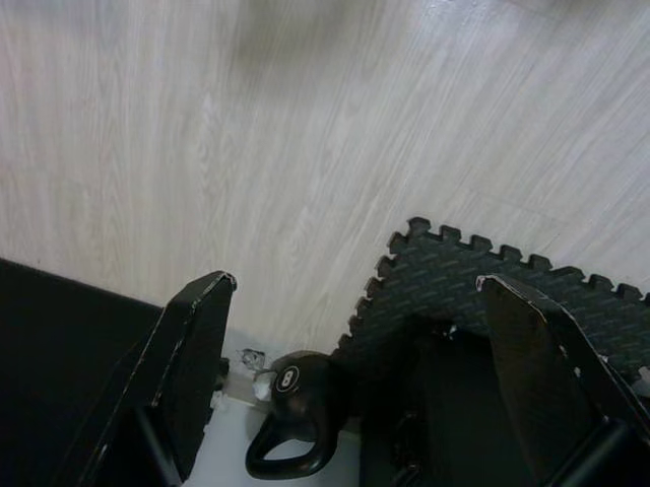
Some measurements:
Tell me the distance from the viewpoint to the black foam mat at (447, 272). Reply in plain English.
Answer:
63.6 cm.
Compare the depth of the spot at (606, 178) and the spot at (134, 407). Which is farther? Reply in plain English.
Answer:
The spot at (606, 178).
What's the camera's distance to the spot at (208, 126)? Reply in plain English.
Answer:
The depth is 58.1 cm.
